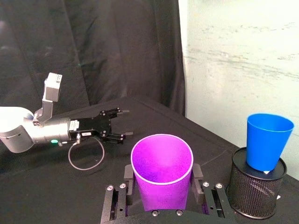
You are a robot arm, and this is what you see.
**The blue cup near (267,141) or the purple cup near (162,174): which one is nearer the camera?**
The purple cup

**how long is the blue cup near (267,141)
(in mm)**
Roughly 96 millimeters

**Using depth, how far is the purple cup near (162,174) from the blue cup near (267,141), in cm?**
Roughly 18.5 centimeters

